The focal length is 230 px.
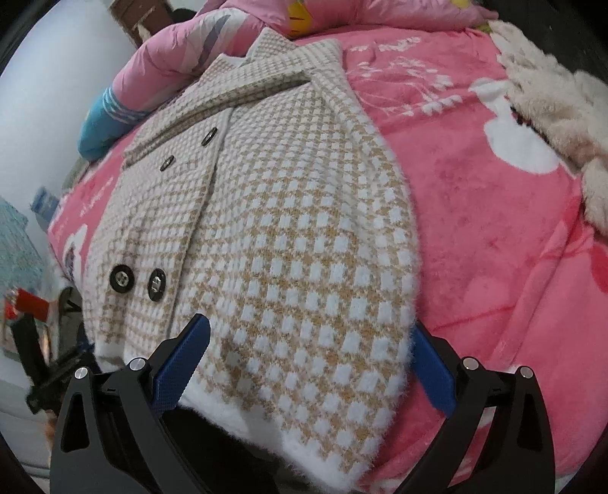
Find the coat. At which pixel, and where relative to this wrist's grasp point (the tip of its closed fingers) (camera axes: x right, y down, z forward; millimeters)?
(285, 227), offset (-10, -49, -2)

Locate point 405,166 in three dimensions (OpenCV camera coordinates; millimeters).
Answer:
(77, -63, 153)

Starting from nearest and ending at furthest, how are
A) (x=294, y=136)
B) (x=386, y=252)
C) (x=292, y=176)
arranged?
(x=386, y=252) < (x=292, y=176) < (x=294, y=136)

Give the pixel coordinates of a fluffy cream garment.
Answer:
(550, 95)

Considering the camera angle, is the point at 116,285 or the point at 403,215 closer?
the point at 403,215

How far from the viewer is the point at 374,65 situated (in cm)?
23.2

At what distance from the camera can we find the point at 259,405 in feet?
0.321

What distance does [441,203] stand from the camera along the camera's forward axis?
0.131 metres

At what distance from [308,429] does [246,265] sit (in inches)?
3.69

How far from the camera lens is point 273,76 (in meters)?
0.237

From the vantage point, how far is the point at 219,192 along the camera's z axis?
0.191 metres

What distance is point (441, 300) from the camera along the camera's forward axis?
10.7 centimetres

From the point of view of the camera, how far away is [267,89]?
252 mm

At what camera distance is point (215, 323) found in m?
0.131

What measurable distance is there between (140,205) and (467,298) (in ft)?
1.097

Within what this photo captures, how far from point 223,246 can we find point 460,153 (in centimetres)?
19.5

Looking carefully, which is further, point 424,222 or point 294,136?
point 294,136

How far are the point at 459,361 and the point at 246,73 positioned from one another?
43.9cm

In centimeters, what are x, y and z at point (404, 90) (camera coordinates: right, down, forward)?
(11.3, -17.7, 19.4)
